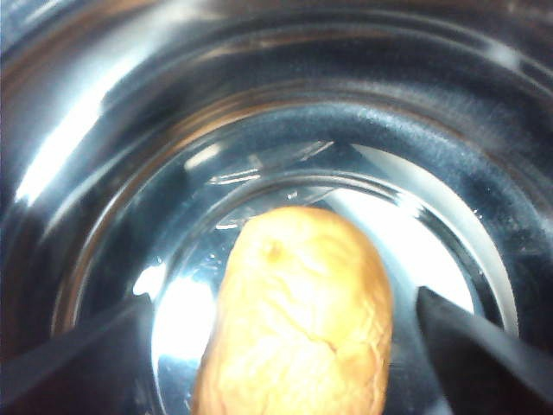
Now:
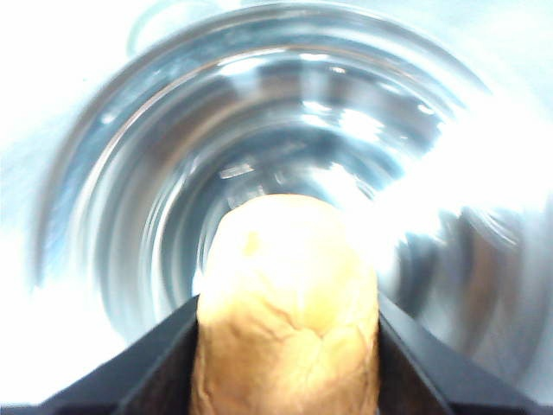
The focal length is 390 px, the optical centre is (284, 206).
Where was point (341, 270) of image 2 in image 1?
moved
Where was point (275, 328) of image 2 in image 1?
moved
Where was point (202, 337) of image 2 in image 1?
moved
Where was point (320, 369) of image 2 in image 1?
moved
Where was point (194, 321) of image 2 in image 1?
on the gripper
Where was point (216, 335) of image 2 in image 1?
moved
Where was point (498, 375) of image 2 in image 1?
out of view
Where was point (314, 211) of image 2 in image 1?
moved
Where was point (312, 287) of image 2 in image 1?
moved
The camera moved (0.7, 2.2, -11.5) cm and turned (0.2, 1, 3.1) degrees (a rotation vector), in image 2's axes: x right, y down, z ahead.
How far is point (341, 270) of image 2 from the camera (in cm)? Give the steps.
Same point in image 1: it moved, so can't triangulate
Estimated depth ≈ 9.9 cm
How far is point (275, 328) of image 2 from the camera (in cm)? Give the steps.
Same point in image 1: it moved, so can't triangulate
Estimated depth ≈ 9.1 cm
